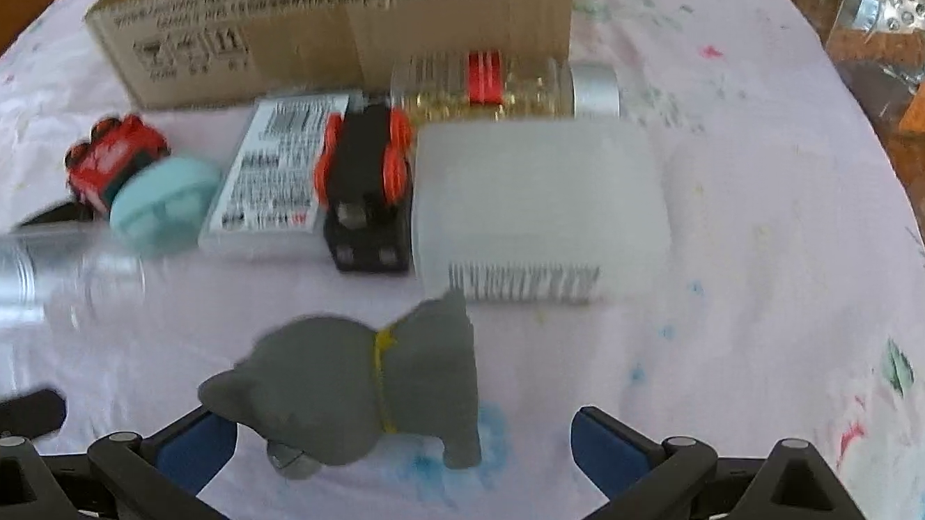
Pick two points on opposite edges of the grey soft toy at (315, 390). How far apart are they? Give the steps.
True size ≈ 6.6 cm
Endpoints: (200, 400), (476, 378)
Size in pixels = √((476 − 200)² + (400 − 378)²) = 277 px
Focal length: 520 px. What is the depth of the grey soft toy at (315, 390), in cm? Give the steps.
Distance from the camera = focal length × true size ÷ size in pixels = 520 × 6.6 ÷ 277 = 12.4 cm
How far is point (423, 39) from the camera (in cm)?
21.2
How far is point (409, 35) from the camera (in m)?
0.21
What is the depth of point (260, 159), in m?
0.21
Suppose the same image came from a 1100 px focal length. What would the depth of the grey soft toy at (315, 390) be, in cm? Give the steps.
Distance from the camera = focal length × true size ÷ size in pixels = 1100 × 6.6 ÷ 277 = 26.2 cm
